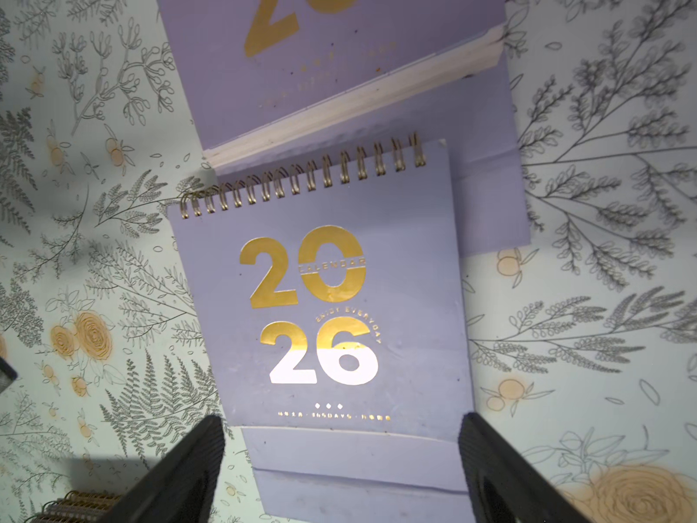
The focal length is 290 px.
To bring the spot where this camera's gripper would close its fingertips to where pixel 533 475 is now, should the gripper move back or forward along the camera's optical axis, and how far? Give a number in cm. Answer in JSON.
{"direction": "back", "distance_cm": 2.6}

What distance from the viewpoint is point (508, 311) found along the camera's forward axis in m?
0.144

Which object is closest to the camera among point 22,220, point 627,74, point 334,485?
point 627,74

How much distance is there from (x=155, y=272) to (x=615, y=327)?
0.263m

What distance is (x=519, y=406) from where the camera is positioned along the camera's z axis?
15.1cm

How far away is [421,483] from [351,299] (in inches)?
4.55

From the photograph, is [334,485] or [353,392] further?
[334,485]

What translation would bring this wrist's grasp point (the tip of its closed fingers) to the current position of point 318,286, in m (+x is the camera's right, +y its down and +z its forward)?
(-0.013, -0.039, 0.057)

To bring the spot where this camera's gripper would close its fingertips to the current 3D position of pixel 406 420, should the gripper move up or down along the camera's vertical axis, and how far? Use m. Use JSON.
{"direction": "down", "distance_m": 0.026}

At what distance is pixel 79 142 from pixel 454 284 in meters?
0.254

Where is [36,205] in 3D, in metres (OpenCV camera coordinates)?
(-0.242, -0.040, 0.217)

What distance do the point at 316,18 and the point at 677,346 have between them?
20.5 cm

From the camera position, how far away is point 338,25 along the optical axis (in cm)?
12.7

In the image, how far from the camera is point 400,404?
0.152 meters

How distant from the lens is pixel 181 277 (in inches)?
7.70

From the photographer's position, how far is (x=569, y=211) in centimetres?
13.1

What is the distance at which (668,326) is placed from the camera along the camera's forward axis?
129 mm

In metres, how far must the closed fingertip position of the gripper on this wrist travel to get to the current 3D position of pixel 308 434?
0.103

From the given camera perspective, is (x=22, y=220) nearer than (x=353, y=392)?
No

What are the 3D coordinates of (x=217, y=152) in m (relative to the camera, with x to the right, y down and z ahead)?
(-0.071, -0.055, 0.156)

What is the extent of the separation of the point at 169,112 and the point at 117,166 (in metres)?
0.055

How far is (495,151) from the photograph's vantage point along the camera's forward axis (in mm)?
130

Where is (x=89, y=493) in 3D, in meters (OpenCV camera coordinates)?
(-0.255, 0.212, 0.276)

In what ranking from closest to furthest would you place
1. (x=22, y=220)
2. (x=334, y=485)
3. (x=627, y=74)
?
(x=627, y=74) → (x=334, y=485) → (x=22, y=220)

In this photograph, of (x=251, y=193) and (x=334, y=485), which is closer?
(x=251, y=193)

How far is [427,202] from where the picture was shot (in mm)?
128

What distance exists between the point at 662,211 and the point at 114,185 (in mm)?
297
